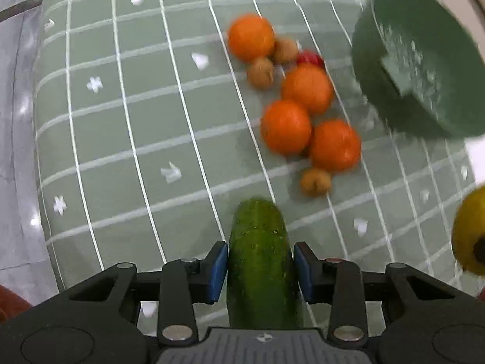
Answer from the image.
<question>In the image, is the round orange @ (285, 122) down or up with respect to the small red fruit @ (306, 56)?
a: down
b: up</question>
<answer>a</answer>
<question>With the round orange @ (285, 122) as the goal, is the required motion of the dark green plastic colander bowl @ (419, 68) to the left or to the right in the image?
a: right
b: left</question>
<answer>b</answer>
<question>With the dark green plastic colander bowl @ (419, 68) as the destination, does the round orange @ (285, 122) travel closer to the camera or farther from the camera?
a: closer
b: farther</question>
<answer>b</answer>
